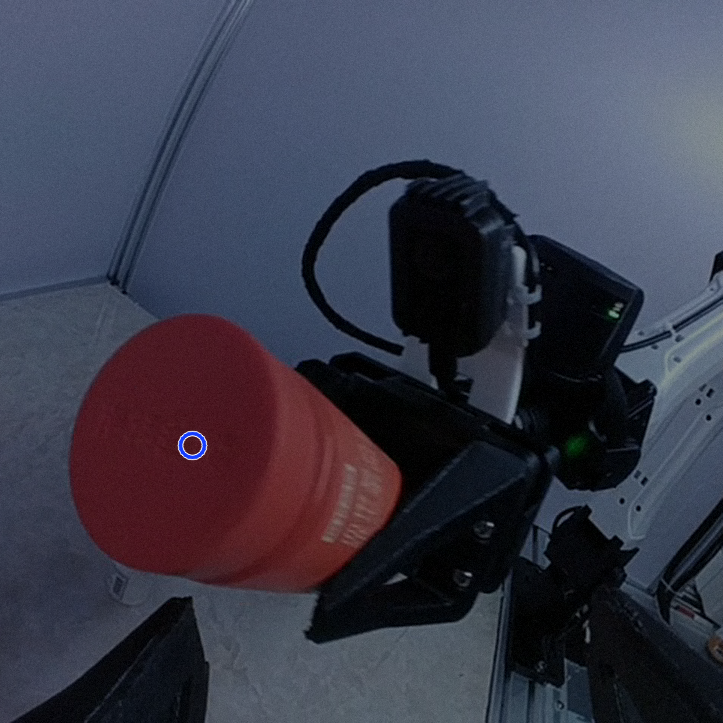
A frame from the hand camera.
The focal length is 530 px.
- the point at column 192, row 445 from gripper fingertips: 51 millimeters.
